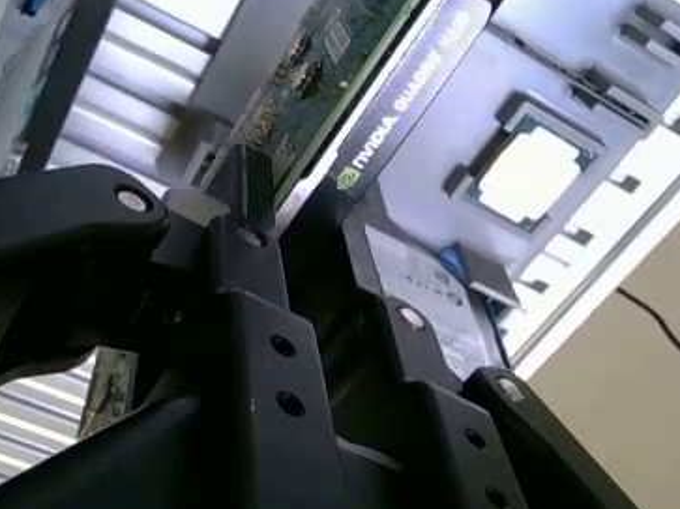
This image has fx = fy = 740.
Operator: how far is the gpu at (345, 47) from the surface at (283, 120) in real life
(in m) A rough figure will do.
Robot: ~0.02 m
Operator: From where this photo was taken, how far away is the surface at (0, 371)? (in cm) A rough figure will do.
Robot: ~9 cm
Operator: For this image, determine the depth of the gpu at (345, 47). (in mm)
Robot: ~135 mm
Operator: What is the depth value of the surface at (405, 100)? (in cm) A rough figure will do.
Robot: ~13 cm
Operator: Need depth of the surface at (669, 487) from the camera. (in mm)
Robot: ~1833 mm
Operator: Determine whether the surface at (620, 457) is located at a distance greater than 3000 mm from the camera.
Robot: no
